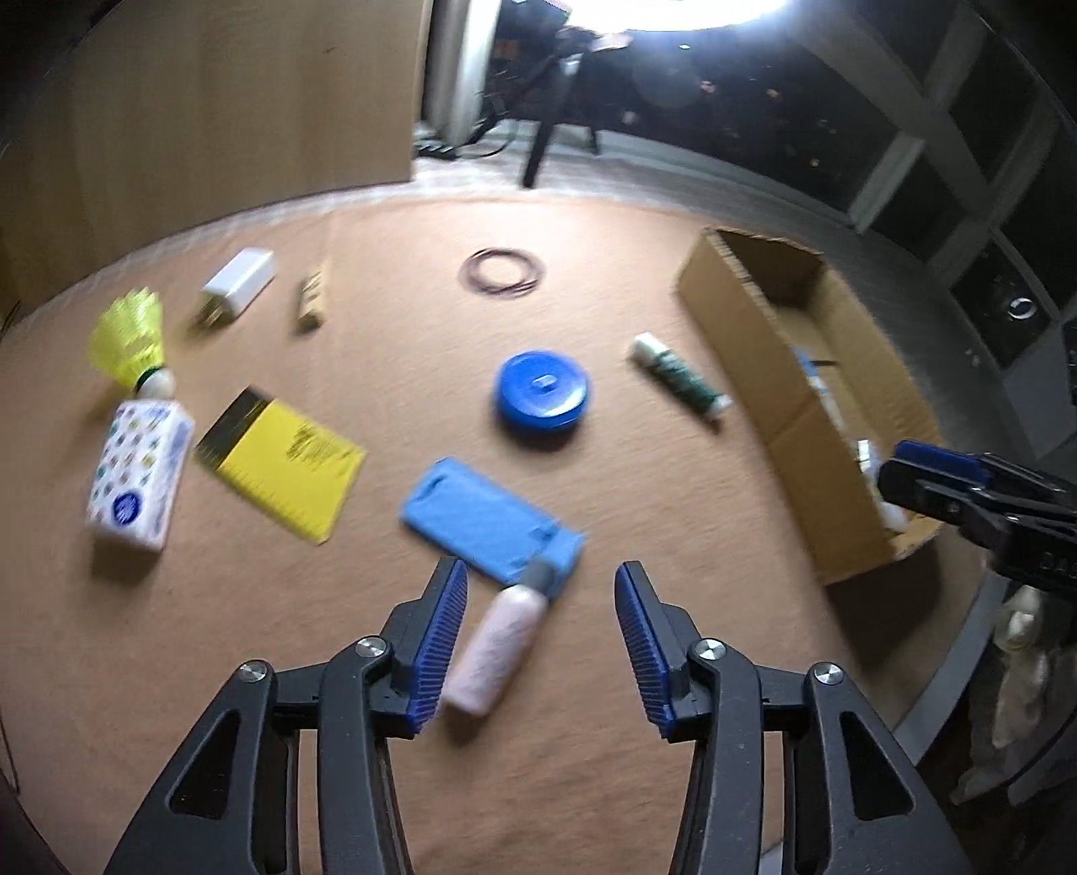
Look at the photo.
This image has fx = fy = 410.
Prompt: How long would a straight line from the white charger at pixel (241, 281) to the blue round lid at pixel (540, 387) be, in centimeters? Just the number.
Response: 21.4

